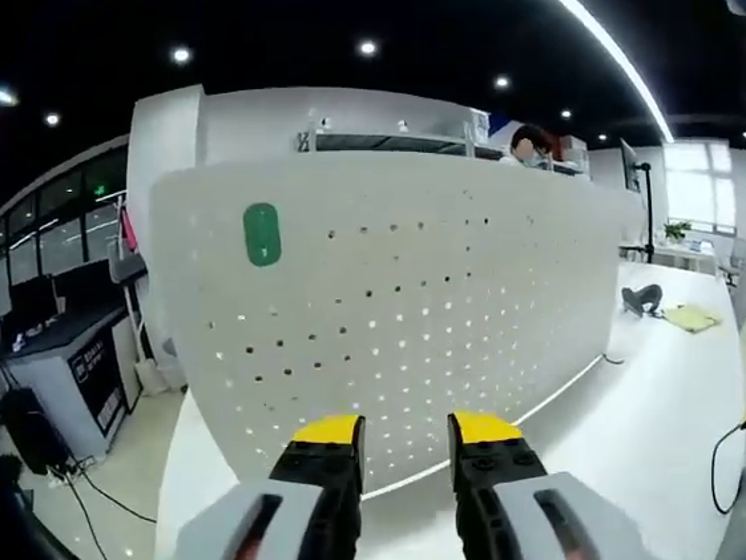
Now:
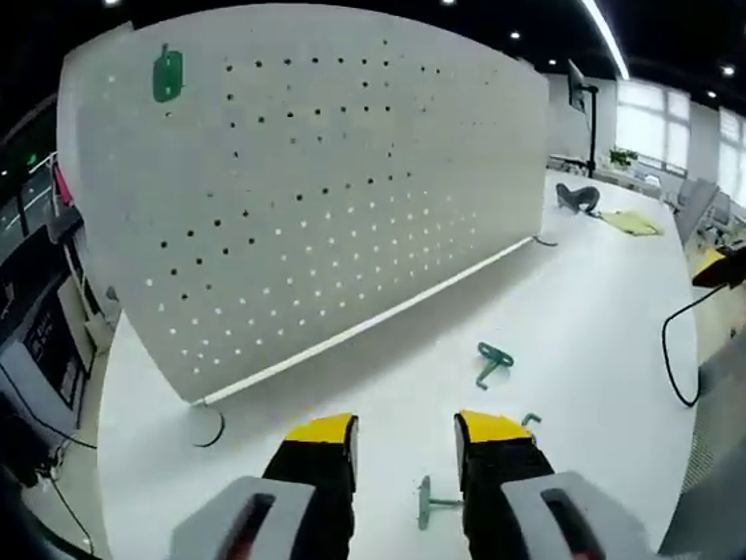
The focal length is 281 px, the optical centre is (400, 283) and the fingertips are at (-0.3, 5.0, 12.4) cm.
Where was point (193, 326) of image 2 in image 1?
[273, 430]
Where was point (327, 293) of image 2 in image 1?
[394, 417]
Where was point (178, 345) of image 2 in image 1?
[253, 444]
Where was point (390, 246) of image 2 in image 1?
[463, 371]
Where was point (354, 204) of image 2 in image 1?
[429, 331]
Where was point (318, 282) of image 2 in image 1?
[386, 407]
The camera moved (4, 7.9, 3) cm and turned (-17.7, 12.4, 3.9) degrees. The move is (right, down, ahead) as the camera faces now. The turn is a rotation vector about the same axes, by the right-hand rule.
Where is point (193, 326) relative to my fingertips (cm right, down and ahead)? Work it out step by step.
Match in image 1: (273, 430)
Lens distortion: too large to triangulate
Estimated depth ≈ 20.5 cm
Right of the camera ≈ -19.1 cm
Down from the camera ≈ 4.0 cm
From the fingertips = (right, down, depth) - fingertips = (-19.1, 4.0, 20.5) - (-0.3, 5.0, 12.4) = (-18.8, -1.0, 8.1) cm
Between the fingers? no
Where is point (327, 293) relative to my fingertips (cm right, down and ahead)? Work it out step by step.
Match in image 1: (394, 417)
Lens distortion: too large to triangulate
Estimated depth ≈ 29.4 cm
Right of the camera ≈ -7.8 cm
Down from the camera ≈ 1.1 cm
From the fingertips = (right, down, depth) - fingertips = (-7.8, 1.1, 29.4) - (-0.3, 5.0, 12.4) = (-7.5, -3.9, 17.0) cm
Between the fingers? no
